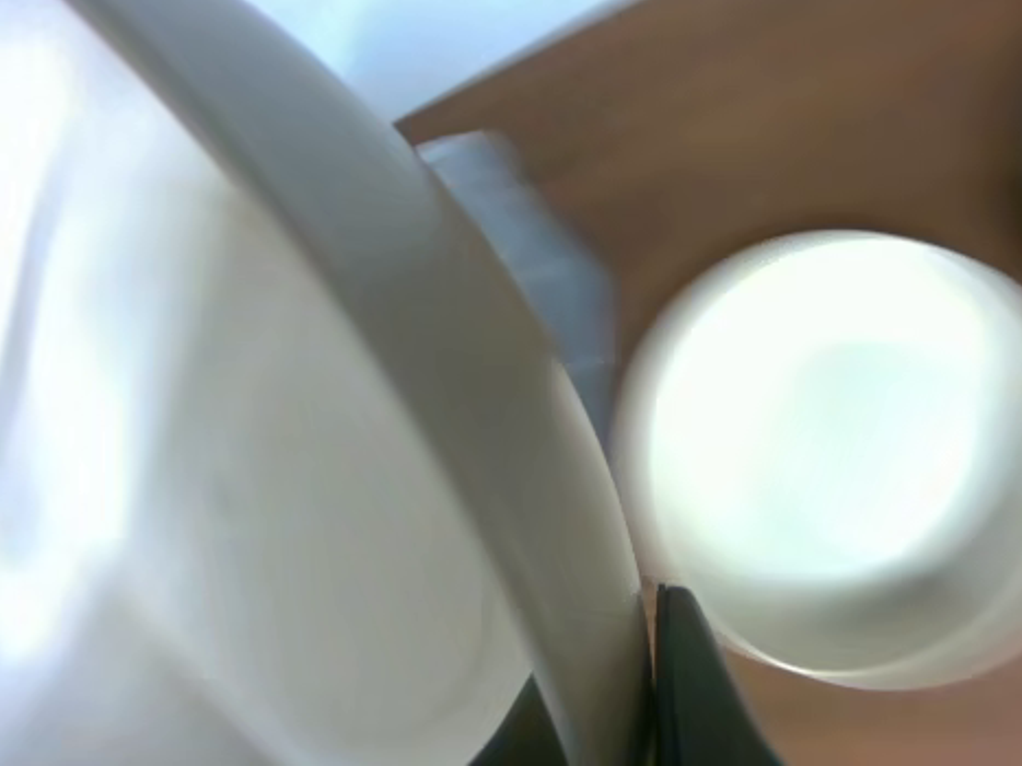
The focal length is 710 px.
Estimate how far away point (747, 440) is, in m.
0.388
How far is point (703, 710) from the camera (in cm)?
6.3
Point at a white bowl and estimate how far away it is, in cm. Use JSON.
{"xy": [867, 449], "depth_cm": 36.0}
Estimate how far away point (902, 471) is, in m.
0.350
